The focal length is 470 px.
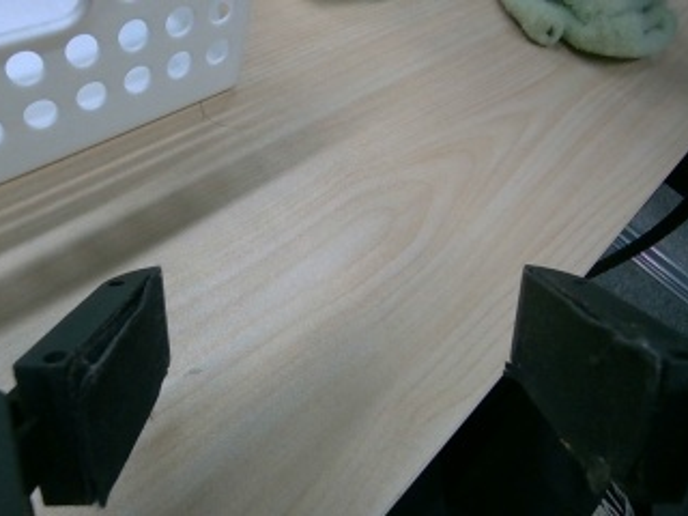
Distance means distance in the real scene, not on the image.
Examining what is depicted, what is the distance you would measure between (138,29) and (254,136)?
53mm

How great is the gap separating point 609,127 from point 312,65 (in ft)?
0.48

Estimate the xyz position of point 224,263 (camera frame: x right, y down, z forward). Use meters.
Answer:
(-0.036, 0.002, 0.136)

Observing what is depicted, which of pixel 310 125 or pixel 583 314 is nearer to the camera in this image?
pixel 583 314

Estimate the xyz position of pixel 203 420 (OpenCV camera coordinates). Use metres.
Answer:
(-0.035, 0.040, 0.111)

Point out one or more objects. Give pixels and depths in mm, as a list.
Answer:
- basket wall (44,102): 118 mm
- mitten (592,24): 245 mm

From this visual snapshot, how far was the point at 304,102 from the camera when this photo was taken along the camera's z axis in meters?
0.18

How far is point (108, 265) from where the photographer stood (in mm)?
125

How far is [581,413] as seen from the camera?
0.260 ft

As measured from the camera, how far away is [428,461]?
12.2 cm

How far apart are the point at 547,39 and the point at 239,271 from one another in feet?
0.70

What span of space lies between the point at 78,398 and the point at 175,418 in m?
0.06

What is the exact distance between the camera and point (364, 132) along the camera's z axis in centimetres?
18.4

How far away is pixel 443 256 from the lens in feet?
0.53

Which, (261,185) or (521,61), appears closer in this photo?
(261,185)

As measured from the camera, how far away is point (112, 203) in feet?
0.44

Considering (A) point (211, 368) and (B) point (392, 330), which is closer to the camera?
(A) point (211, 368)

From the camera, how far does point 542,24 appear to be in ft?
0.81
